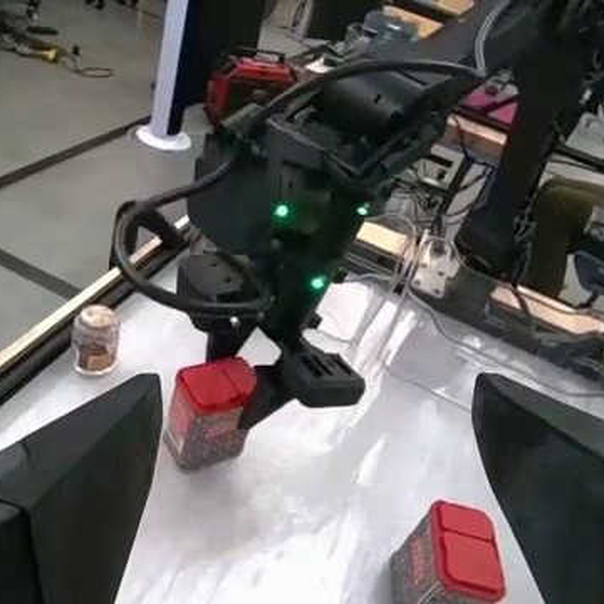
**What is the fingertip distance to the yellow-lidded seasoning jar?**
The distance from the fingertips to the yellow-lidded seasoning jar is 16.0 inches.

